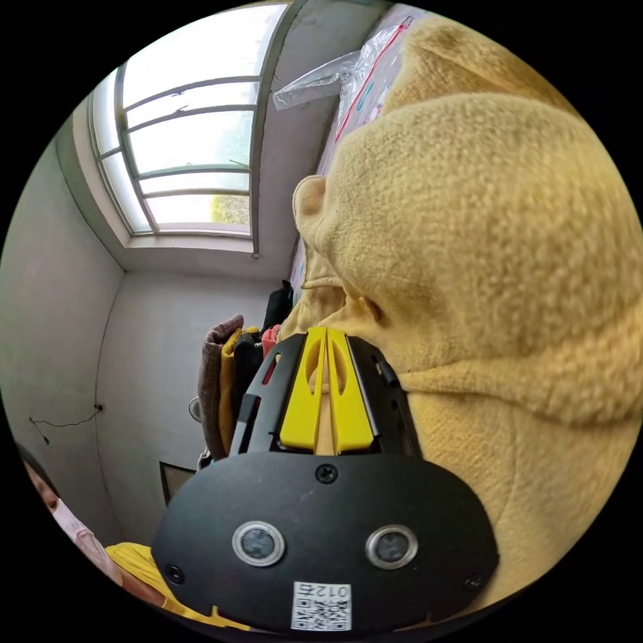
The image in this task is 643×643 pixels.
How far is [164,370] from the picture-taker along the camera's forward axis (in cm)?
177.6

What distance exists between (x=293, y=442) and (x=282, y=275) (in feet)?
8.174

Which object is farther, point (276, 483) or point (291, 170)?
point (291, 170)

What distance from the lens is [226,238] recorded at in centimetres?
190.5

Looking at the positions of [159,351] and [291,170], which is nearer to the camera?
[291,170]

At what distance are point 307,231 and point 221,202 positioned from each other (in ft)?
6.867

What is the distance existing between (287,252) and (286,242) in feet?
0.457

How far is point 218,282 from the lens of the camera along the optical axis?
88.81 inches

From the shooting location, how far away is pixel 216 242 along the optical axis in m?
1.859

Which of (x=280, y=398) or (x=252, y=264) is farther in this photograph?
(x=252, y=264)

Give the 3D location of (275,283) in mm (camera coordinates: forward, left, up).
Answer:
(2488, 630, 594)

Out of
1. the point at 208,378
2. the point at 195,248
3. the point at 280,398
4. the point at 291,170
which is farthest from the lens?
the point at 195,248

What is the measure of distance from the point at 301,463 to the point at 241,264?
8.068 ft

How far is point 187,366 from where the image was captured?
1867 mm

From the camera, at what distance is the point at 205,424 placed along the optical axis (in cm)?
55.9

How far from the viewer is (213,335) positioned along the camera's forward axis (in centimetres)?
54.2

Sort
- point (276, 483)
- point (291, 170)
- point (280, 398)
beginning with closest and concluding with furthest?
point (276, 483) → point (280, 398) → point (291, 170)

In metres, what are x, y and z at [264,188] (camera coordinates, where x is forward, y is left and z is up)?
(1.235, 0.464, 1.118)

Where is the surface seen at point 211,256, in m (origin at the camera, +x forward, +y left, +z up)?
(1.938, 1.318, 0.849)

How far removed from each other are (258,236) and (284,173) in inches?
29.81

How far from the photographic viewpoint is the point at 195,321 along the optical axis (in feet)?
6.642

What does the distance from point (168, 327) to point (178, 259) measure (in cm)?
86.4

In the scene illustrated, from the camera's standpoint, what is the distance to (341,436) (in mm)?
60
